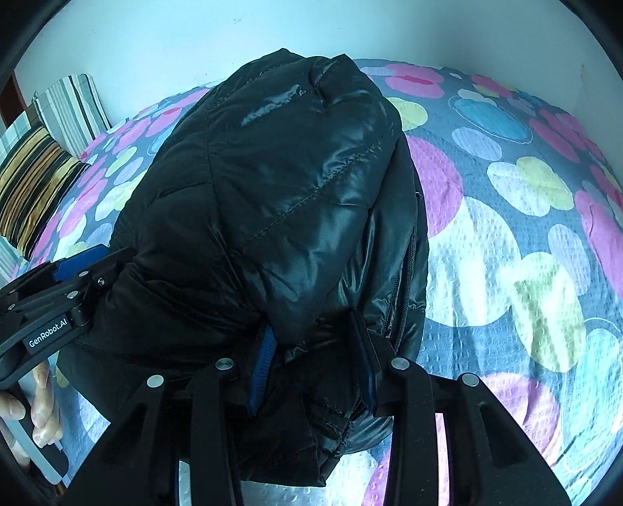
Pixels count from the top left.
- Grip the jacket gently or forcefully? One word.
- Gently
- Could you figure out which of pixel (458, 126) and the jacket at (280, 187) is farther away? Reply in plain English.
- Pixel (458, 126) is farther.
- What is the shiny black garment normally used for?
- Keeping warm outdoors
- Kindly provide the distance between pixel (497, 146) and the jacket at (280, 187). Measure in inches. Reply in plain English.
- Somewhere around 12.2 in.
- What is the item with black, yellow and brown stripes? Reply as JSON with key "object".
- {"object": "cushion"}
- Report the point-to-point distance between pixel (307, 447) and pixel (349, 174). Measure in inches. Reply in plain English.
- ~4.5 in
